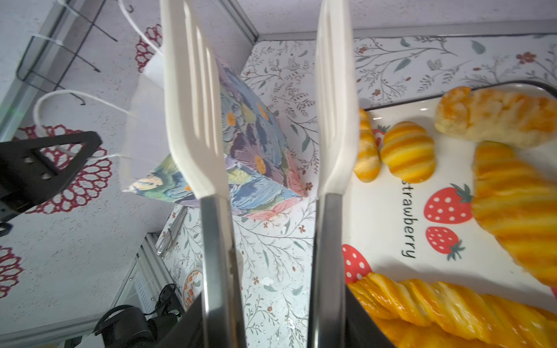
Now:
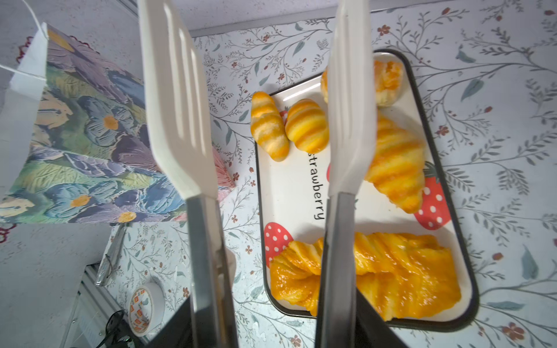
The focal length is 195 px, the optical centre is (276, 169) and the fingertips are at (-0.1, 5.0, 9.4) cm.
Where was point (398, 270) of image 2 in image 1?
out of view
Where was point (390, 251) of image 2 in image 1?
[518, 326]
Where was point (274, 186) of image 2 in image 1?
[354, 207]
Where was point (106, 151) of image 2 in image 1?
[227, 146]
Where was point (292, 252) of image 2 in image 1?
[375, 286]
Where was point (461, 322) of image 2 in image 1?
out of view
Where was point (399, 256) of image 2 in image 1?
[533, 336]
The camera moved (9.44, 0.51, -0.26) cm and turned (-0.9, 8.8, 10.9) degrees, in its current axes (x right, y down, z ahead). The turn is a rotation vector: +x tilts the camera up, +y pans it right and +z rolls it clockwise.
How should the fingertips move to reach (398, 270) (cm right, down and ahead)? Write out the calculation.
In image 1: out of view, so can't triangulate
Estimated depth ≈ 22.7 cm
Right of the camera ≈ 14.2 cm
Down from the camera ≈ 11.1 cm
Offset = (right, down, depth) − fingertips = (14.2, 11.1, 22.7) − (-0.1, 5.0, 9.4) = (14.3, 6.1, 13.3) cm
Would the fingertips close on that exact spot? no
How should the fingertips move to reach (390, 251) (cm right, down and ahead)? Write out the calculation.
In image 1: (518, 326)
Lens distortion: small
With the camera's turn undone = (518, 326) rotated by (0.9, -8.8, -10.9) degrees = (471, 259)
Parallax in x = 471 − 390 = 81 px
Pixels from centre = 471 − 276 = 195 px
Depth = (focal length × move right − pixels from centre × move ahead) / parallax = (195 × 9.44 − 195 × (-0.26)) / 81 = (1840.8 − (-50.7)) / 81 = 1891.5 / 81 = 23.4 cm
Right of the camera ≈ 13.7 cm
Down from the camera ≈ 9.3 cm
Offset = (right, down, depth) − fingertips = (13.7, 9.3, 23.4) − (-0.1, 5.0, 9.4) = (13.8, 4.3, 14.0) cm
Would the fingertips close on that exact spot? no
